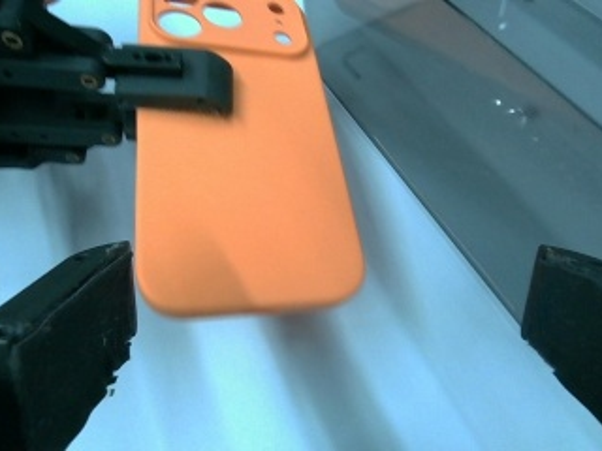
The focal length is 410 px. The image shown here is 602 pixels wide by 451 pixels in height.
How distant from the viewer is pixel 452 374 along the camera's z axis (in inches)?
6.55

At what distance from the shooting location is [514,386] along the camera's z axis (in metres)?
0.163

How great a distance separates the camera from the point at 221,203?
13.6cm

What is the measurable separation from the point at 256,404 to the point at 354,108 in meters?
0.160

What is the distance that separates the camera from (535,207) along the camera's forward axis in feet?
0.641

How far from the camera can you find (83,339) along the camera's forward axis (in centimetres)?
6.7

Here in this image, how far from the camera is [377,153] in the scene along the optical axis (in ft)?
0.715

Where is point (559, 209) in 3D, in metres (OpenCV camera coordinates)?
(0.121, -0.007, 0.194)

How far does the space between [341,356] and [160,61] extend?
134 mm

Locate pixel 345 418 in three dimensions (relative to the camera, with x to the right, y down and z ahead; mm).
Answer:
(17, 76, 162)

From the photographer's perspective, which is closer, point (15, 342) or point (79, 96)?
point (15, 342)

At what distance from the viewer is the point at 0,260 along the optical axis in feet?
0.687

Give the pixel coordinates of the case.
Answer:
(241, 207)

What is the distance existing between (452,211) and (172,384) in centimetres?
15.0

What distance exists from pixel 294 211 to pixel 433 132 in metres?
0.114

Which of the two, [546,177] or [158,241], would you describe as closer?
[158,241]

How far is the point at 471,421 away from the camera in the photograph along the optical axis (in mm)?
159
